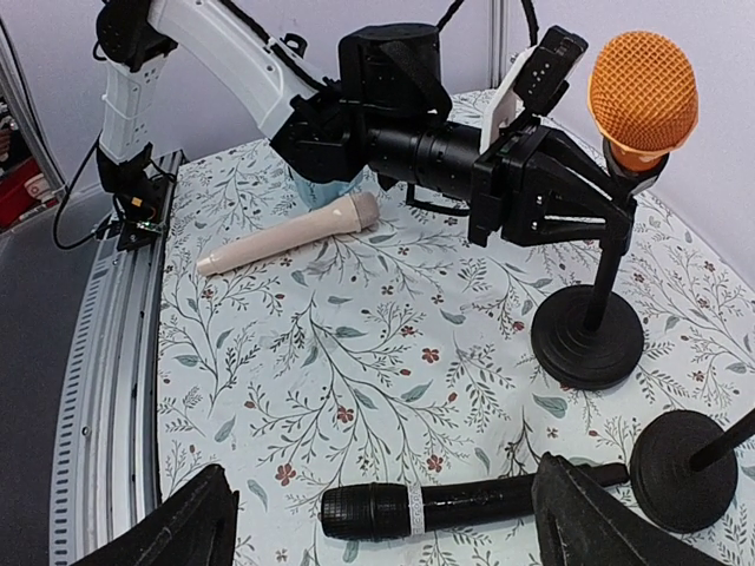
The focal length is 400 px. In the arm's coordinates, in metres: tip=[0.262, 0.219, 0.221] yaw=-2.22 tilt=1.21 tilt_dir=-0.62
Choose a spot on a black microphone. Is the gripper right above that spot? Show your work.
Black microphone: pixel (371, 512)
Going straight down, the gripper lands at: (407, 554)
Offset right in the picture ≈ -0.022 m
Offset up in the picture ≈ 0.027 m
Picture right, in the arm's axes = (cos(yaw), sin(yaw)) = (cos(-2.22), sin(-2.22)) = (-0.605, -0.797)
Picture up, in the arm's axes = (-sin(yaw), cos(yaw)) = (0.797, -0.605)
Move = offset right × picture right + offset up × picture up = -0.022 × (-0.605, -0.797) + 0.027 × (0.797, -0.605) = (0.035, 0.001) m
New position = tip + move = (0.262, 0.219) + (0.035, 0.001) = (0.297, 0.220) m
Length of the move = √(0.035² + 0.001²) = 0.035 m
Lined up (within 0.02 m)? 0.035 ≥ 0.02, so no
